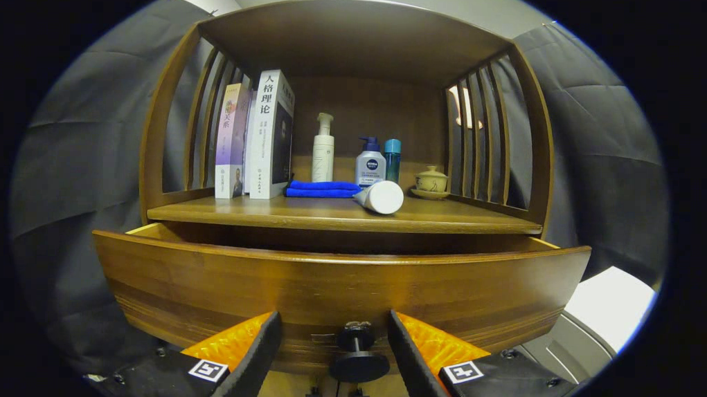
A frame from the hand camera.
Based on this photo, what's the distance between the surface at column 440, row 354 and the surface at column 278, row 194?
Options: 386 mm | 89 mm | 185 mm
386 mm
quick check: the wooden drawer seen at column 336, row 294 or the surface at column 278, row 194 closer to cam?
Options: the wooden drawer seen at column 336, row 294 | the surface at column 278, row 194
the wooden drawer seen at column 336, row 294
Camera-to-surface at column 405, row 229 range?
Options: 347 mm | 223 mm | 540 mm | 143 mm
223 mm
If you stretched a string from the wooden drawer seen at column 336, row 294 straight to the surface at column 410, row 130, how long would it be?
Options: 2513 mm | 1177 mm | 551 mm
551 mm
Along the viewing direction, how far away is the surface at column 440, row 354?
Options: 107 mm | 151 mm | 76 mm
76 mm
Determine whether the surface at column 386, row 294 is positioned farther from the camera than the surface at column 410, row 130.
Options: No | Yes
No
what's the real distance the surface at column 293, row 206 to the surface at column 170, row 340
Options: 241 mm | 141 mm | 83 mm | 48 mm
241 mm
Need the farther of the surface at column 293, row 206 and the surface at column 170, row 340 from the camera.
Options: the surface at column 170, row 340 | the surface at column 293, row 206
the surface at column 293, row 206
